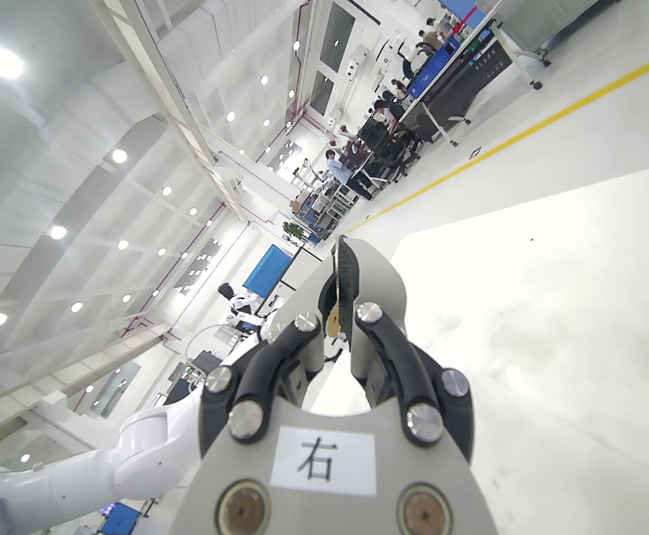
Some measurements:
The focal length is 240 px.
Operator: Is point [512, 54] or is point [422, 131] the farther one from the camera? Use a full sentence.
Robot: Ranking point [512, 54] and point [422, 131] by depth, the farther comes out as point [422, 131].
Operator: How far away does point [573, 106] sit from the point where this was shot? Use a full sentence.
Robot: Relative to the camera, point [573, 106] sits at a depth of 1.26 m.
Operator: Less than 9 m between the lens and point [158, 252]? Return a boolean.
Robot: True
